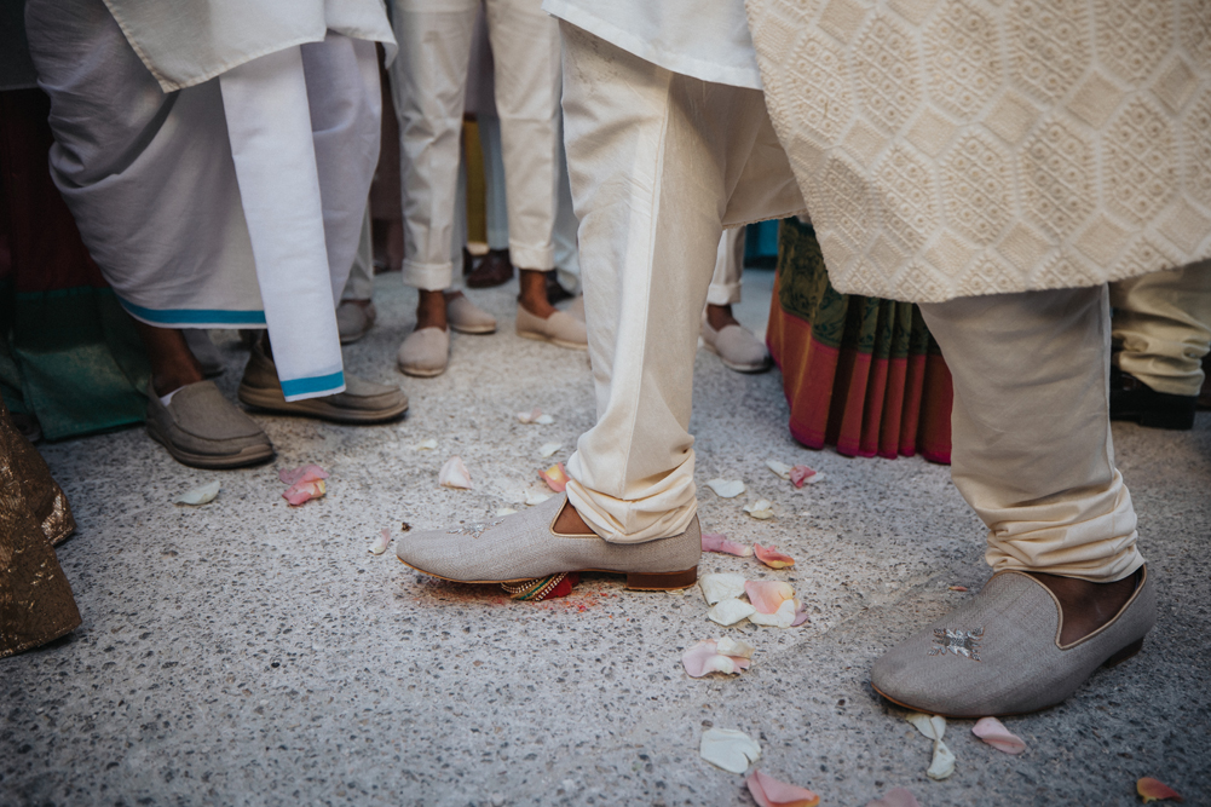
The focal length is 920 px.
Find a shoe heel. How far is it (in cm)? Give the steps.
Position in the image: (662, 581)
Edges: (627, 582), (697, 578)
Size in pixels = sqrt((697 - 627)^2 + (582 - 578)^2) = 70 px
Real size ≈ 7.3 cm
Distance from the camera = focal length * real size / size in pixels = 920 * 7.3 / 70 = 95.9 cm
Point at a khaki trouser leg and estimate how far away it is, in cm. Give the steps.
Position in the image: (1037, 430)
Edges: (1003, 295), (1078, 577)
Size in pixels = sqrt((1078 - 1003)^2 + (577 - 295)^2) = 292 px
Real size ≈ 24.0 cm
Distance from the camera = focal length * real size / size in pixels = 920 * 24.0 / 292 = 75.6 cm
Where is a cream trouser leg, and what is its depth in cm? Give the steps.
Position in the image: (655, 263)
Edges: (633, 540), (665, 70)
Size in pixels = sqrt((665 - 633)^2 + (540 - 70)^2) = 471 px
Real size ≈ 42.4 cm
Distance from the camera = focal length * real size / size in pixels = 920 * 42.4 / 471 = 82.8 cm
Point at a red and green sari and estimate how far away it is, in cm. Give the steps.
Position in the image: (855, 361)
Edges: (780, 228), (930, 461)
Size in pixels = sqrt((930 - 780)^2 + (461 - 228)^2) = 277 px
Real size ≈ 38.4 cm
Distance from the camera = focal length * real size / size in pixels = 920 * 38.4 / 277 = 127.5 cm
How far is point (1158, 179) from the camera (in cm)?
65.0
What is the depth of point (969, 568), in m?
1.02
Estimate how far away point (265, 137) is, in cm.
108.9
